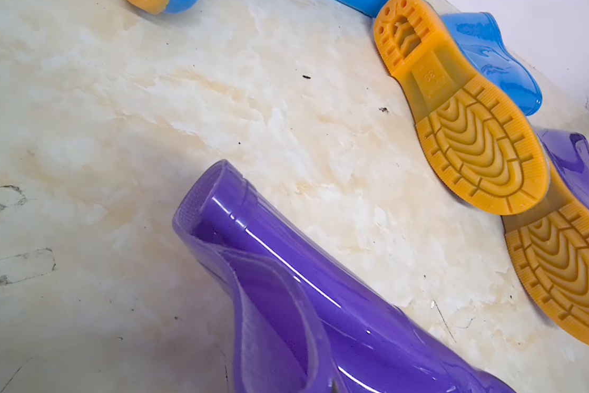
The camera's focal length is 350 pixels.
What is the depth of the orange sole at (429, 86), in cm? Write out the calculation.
Actual size ~ 23.7 cm
Edge pixels: (374, 22), (533, 206)
Size in the image = sqrt((533 - 374)**2 + (206 - 22)**2) = 243 px
Depth = focal length * actual size / size in the image = 350 * 23.7 / 243 = 34.1 cm
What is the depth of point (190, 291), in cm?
19.8
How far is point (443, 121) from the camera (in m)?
0.344
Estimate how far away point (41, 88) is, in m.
0.200
